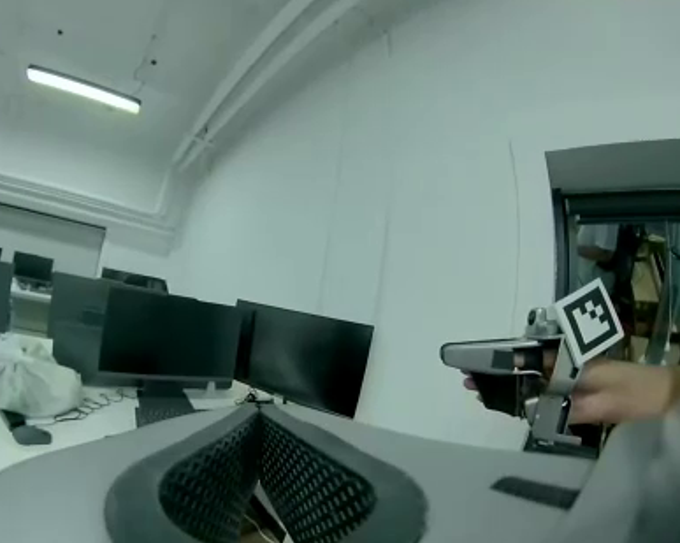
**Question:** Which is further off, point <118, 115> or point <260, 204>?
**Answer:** point <118, 115>

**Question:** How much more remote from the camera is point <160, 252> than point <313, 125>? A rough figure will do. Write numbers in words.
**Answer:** one hundred sixty-four centimetres

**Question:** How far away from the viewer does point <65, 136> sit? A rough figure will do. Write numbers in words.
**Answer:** one hundred ninety-four centimetres

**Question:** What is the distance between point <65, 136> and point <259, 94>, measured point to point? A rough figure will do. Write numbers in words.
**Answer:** two hundred fifty-eight centimetres

